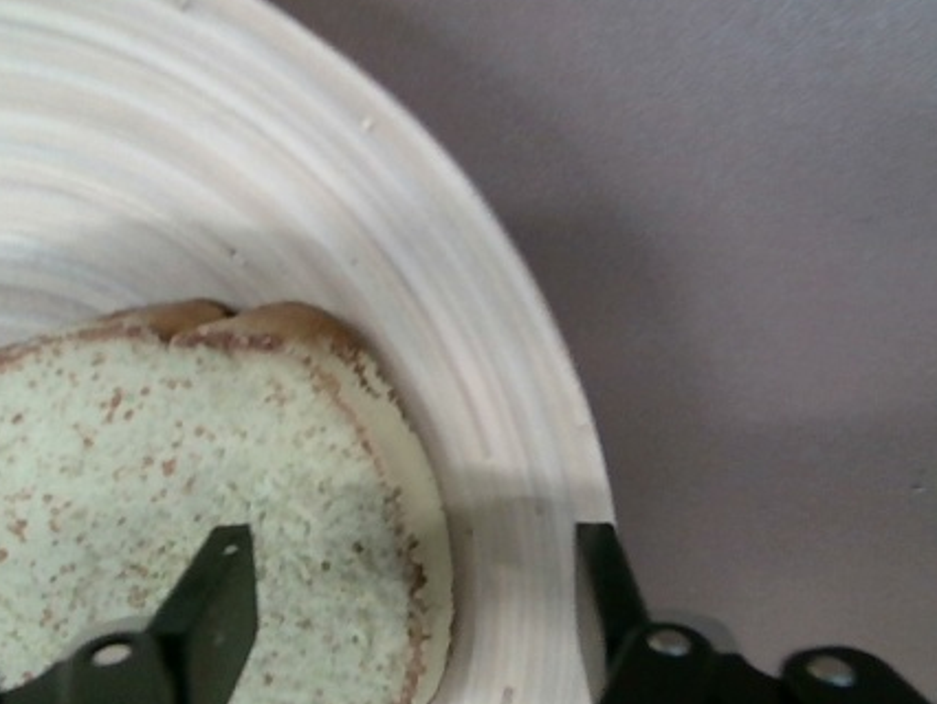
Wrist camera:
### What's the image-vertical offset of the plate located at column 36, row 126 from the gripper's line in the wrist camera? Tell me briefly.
0.084 m up relative to the gripper axis.

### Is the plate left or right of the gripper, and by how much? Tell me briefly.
Estimate: 0.084 m to the left.

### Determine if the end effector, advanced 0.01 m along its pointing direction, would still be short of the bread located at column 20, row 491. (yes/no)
Yes

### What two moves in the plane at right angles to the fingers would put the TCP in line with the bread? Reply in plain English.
0.089 m to the left and 0.004 m up in the tool frame.

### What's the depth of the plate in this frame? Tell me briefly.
Around 0.185 m.

